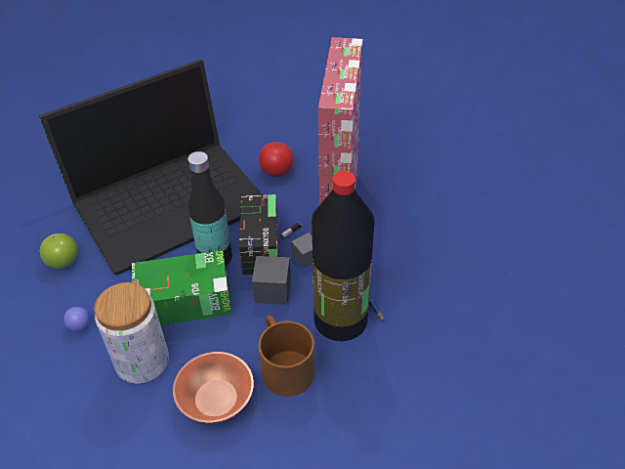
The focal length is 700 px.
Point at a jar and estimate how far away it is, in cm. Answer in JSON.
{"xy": [132, 332], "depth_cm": 97.7}
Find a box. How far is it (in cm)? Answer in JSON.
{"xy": [186, 286], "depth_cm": 111.6}
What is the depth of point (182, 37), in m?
1.75
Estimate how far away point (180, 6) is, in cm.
185.4
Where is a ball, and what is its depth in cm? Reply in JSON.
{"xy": [76, 319], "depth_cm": 111.5}
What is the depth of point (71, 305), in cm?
117.8
